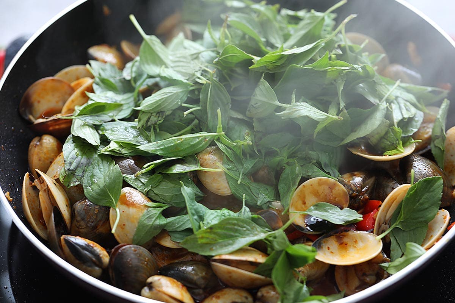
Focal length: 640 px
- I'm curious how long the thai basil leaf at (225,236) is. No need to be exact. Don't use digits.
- fifty-eight millimetres
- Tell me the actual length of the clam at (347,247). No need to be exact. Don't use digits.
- forty-seven millimetres
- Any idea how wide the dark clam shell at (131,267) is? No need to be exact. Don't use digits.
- thirty-five millimetres
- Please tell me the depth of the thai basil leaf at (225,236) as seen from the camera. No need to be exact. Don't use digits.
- four hundred thirty-three millimetres
